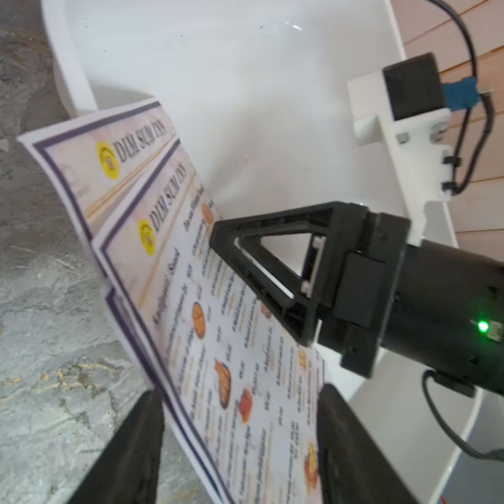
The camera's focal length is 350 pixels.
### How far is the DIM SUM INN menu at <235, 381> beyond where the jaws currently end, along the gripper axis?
It's 47 millimeters.

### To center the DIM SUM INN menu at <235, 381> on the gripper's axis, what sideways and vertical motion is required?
It's 2 millimeters to the left and 54 millimeters down in the gripper's frame.

